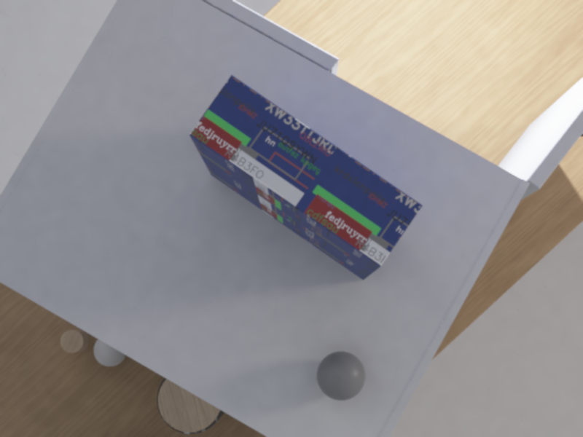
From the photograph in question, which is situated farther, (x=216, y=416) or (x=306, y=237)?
(x=216, y=416)

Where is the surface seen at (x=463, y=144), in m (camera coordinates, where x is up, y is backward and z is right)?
(0.105, -1.672, 0.244)

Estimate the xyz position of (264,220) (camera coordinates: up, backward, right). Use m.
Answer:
(-0.002, -1.060, -0.025)

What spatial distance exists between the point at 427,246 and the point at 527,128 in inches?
26.21

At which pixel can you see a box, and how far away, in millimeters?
(302, 179), 841 millimeters

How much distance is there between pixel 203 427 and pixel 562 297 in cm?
127.2

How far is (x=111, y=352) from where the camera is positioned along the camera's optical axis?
160.2 centimetres

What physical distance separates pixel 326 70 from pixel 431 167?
0.130m

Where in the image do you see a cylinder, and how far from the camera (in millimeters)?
(74, 341), 1604 millimeters

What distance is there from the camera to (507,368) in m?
2.551

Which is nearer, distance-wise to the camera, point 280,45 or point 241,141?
point 241,141

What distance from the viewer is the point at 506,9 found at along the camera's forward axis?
1.691 meters

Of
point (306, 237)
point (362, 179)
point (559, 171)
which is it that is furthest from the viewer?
point (559, 171)

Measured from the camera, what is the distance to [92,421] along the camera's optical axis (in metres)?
1.637

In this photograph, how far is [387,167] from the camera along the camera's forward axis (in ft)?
3.493

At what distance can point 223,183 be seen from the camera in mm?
1064

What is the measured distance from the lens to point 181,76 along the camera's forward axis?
107.3 cm

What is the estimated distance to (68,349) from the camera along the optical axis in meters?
1.603

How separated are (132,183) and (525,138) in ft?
2.127
